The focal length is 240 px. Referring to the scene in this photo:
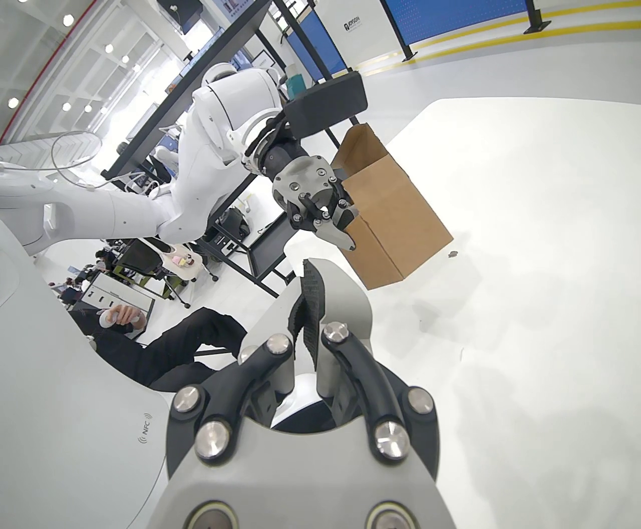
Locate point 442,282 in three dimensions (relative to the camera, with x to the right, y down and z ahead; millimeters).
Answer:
(184, 28, 354)

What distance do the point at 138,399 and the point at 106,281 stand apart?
220.6 cm

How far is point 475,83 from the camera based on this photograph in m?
1.319

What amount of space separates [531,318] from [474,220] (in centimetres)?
16.9

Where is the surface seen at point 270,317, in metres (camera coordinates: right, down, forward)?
(-0.019, 0.022, 0.100)

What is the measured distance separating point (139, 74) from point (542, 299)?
19.067 ft

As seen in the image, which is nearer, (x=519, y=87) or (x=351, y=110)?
(x=351, y=110)

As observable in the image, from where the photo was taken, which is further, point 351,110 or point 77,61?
point 77,61

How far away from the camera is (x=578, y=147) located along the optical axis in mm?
321

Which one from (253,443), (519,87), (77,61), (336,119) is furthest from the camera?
(77,61)

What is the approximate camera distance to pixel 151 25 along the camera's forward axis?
3503 millimetres

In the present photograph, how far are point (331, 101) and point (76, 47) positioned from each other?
5.732 meters

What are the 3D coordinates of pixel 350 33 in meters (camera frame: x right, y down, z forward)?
(0.333, -2.306, 2.287)

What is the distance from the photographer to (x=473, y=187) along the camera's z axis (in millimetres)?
406

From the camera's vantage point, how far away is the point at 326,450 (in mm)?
56

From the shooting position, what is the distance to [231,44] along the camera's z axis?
720 mm

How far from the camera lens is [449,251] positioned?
0.373m

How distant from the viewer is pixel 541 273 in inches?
11.01

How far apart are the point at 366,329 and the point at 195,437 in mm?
63

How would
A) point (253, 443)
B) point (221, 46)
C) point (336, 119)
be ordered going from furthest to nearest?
point (221, 46), point (336, 119), point (253, 443)

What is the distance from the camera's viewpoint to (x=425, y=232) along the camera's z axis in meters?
0.264

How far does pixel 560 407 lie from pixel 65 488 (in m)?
0.480

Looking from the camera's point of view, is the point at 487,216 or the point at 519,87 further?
the point at 519,87
